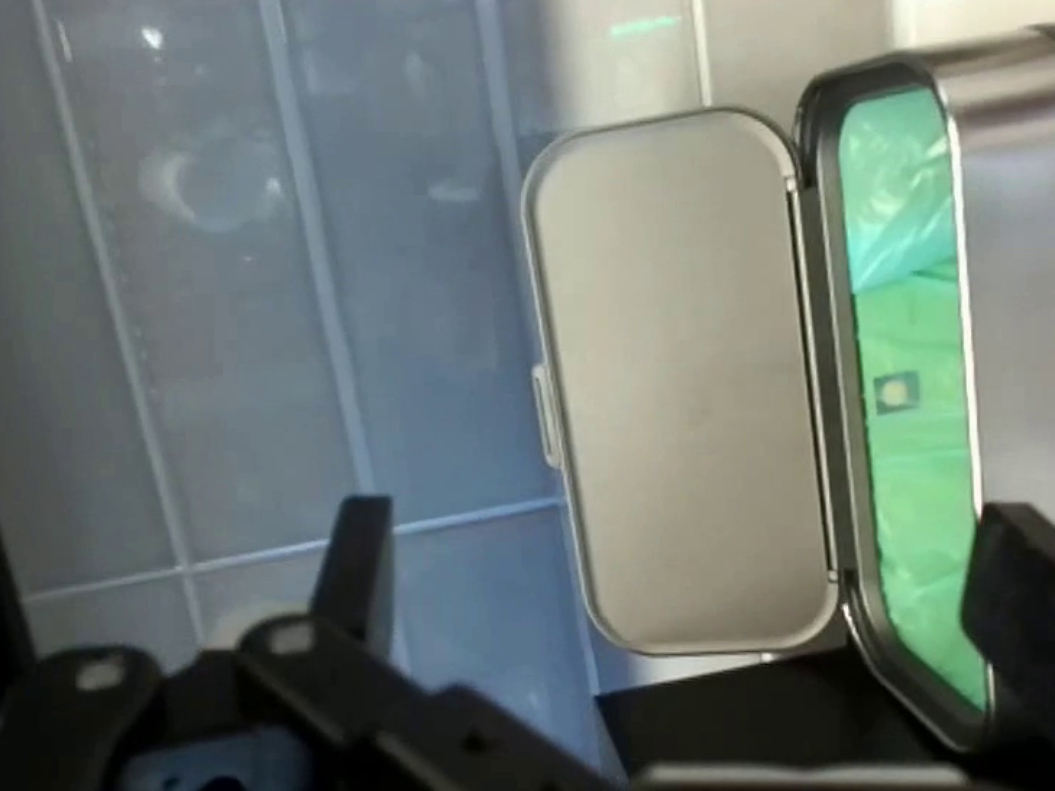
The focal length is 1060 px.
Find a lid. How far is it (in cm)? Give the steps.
Location: (672, 379)
Opposite edges: (651, 120), (701, 651)
Apparent size = sqrt((701 - 651)**2 + (651 - 120)**2) = 533 px
Real size ~ 23.1 cm
Distance = focal length * real size / apparent size = 1060 * 23.1 / 533 = 45.9 cm
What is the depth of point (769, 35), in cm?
53.5
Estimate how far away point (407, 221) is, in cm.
53.8
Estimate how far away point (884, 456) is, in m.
0.386
